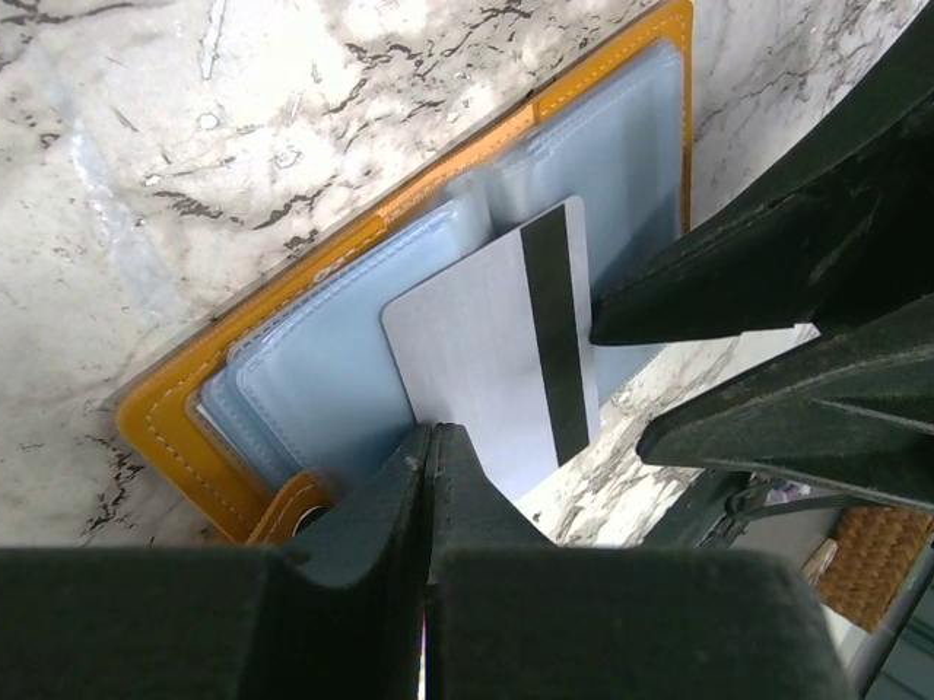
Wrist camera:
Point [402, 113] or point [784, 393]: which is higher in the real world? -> Point [784, 393].
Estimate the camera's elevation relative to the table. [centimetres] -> 9.9 cm.
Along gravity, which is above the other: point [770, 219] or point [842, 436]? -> Point [842, 436].
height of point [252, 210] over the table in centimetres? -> 0.0 cm.
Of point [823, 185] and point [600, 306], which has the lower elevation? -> Point [600, 306].
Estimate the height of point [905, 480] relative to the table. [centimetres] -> 8.8 cm.
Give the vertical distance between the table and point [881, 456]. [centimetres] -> 8.1 cm.
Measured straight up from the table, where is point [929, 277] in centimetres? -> 7.1 cm.
